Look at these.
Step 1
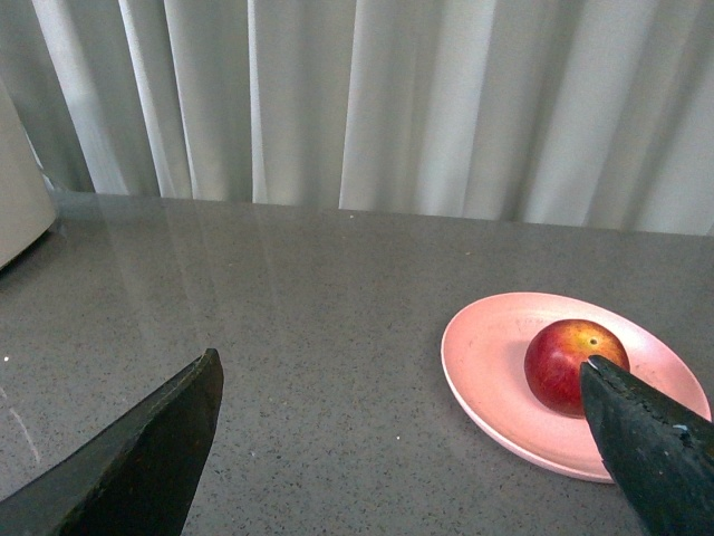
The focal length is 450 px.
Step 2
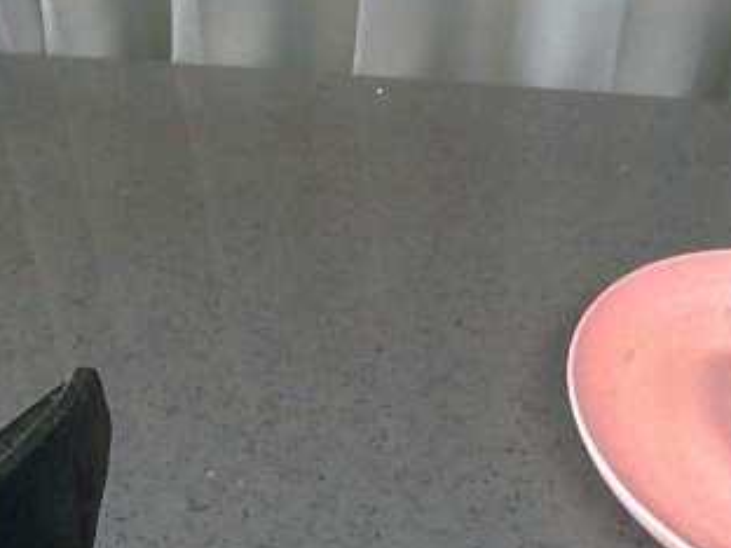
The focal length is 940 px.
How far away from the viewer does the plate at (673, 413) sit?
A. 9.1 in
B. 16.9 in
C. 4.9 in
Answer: B.
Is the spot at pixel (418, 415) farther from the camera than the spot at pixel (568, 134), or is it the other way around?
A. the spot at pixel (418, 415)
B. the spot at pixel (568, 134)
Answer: B.
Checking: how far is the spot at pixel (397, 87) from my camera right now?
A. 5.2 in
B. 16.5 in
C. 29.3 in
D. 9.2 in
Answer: C.
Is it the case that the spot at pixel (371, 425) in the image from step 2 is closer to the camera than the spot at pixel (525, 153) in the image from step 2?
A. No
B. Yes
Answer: B.
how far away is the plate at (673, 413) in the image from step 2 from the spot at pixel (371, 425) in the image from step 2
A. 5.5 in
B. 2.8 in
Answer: A.
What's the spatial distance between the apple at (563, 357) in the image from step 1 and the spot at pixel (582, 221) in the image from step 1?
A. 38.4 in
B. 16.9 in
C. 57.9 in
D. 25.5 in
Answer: B.
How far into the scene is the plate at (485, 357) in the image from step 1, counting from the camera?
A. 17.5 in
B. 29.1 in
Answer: A.
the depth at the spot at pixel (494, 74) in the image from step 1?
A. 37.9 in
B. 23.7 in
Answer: B.
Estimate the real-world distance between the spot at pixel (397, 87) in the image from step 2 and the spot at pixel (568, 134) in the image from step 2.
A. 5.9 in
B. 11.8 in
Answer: A.
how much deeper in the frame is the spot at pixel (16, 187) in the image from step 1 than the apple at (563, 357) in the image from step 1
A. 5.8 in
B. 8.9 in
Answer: B.
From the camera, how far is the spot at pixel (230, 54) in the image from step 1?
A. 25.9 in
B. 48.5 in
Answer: A.
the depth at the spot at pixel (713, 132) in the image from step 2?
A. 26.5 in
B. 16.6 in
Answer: A.
